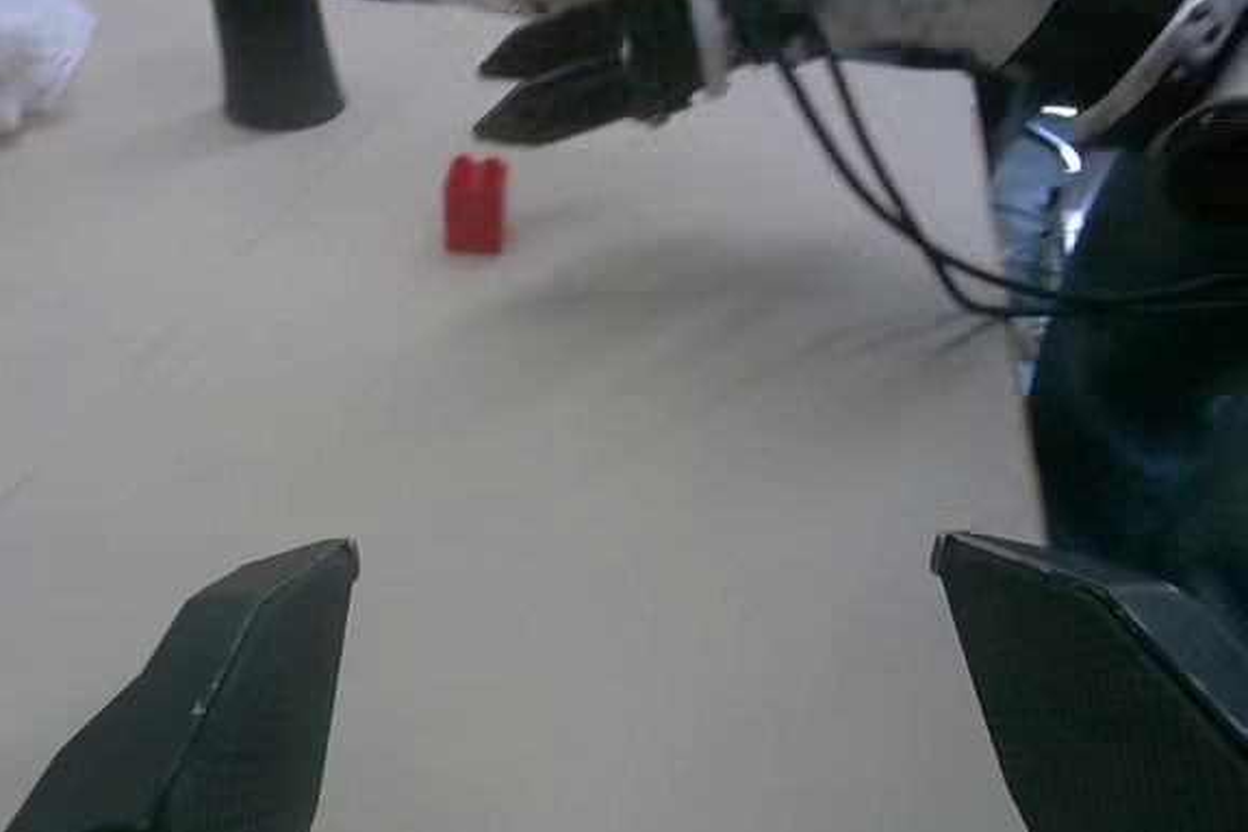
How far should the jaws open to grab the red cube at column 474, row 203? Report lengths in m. 0.031 m
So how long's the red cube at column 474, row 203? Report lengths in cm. 4.8 cm
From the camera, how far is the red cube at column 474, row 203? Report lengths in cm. 41.7 cm
